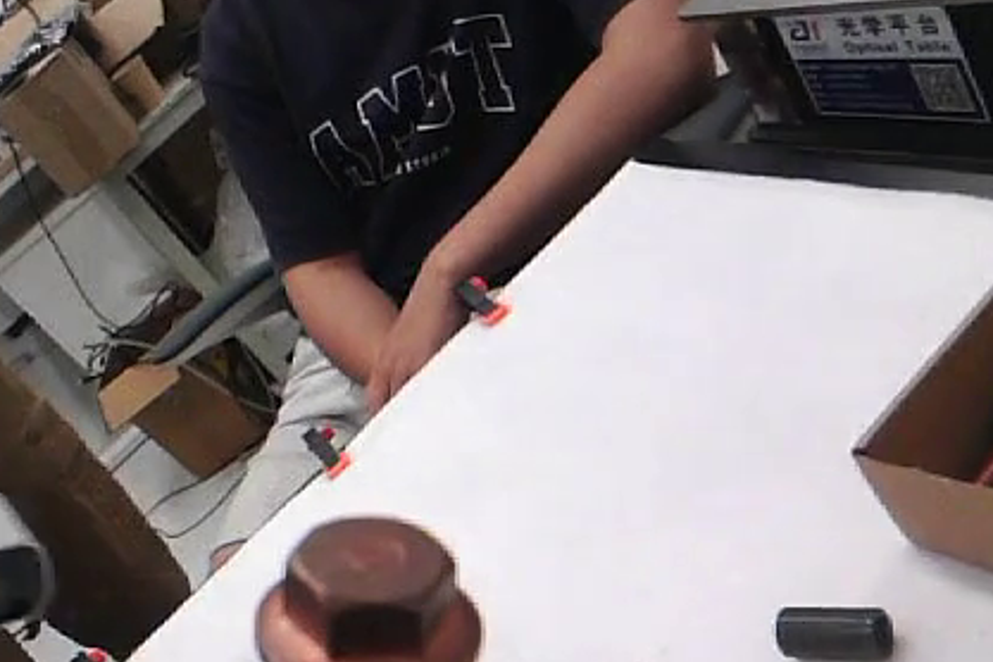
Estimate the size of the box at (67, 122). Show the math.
Actual span ≈ 16.1 cm
Opposite edges: (33, 155), (109, 83)
Span in pixels = sqrt((109 - 33)^2 + (155 - 83)^2) = 105 px
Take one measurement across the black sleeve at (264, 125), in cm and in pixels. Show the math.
Actual span ≈ 24.2 cm
Opposite edges: (212, 6), (320, 255)
Span in pixels = sqrt((320 - 212)^2 + (255 - 6)^2) = 271 px
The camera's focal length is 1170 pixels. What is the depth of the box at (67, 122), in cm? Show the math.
Distance from the camera = focal length * actual span / span in pixels = 1170 * 16.1 / 105 = 179.4 cm
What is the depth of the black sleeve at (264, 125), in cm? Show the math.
Distance from the camera = focal length * actual span / span in pixels = 1170 * 24.2 / 271 = 104.5 cm
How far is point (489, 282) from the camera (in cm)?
84.4
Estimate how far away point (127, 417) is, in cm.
183.3
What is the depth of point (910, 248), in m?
0.488
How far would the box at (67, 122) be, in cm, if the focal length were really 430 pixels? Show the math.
Distance from the camera = focal length * actual span / span in pixels = 430 * 16.1 / 105 = 65.9 cm
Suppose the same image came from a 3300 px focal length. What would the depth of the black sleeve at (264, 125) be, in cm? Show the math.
Distance from the camera = focal length * actual span / span in pixels = 3300 * 24.2 / 271 = 294.7 cm
